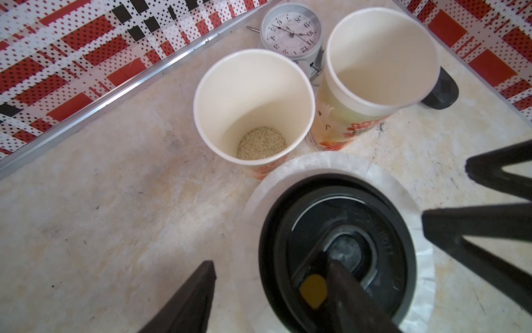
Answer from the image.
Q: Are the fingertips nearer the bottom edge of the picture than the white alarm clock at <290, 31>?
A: Yes.
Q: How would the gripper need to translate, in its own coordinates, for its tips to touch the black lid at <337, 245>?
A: The black lid at <337, 245> is 3.6 cm to the right, 0.8 cm up and 0.7 cm forward.
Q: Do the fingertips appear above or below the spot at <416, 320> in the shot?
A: In the shot, the fingertips are above the spot at <416, 320>.
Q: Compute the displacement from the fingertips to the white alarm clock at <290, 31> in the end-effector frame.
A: Estimate: 3.5 cm to the right, 13.1 cm up and 30.1 cm forward.
